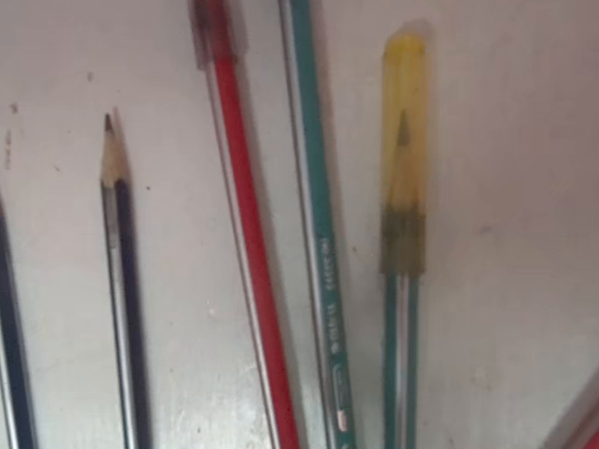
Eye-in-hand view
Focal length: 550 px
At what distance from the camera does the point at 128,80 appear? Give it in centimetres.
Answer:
Around 14.3 cm.
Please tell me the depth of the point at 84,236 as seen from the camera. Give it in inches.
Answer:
Around 5.9 in.
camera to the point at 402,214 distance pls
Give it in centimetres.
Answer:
Around 12.5 cm.
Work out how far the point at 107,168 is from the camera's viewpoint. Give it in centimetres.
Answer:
Around 14.5 cm.
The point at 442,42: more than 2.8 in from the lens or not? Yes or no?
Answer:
Yes.
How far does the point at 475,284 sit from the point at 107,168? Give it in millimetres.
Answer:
Around 96 mm.
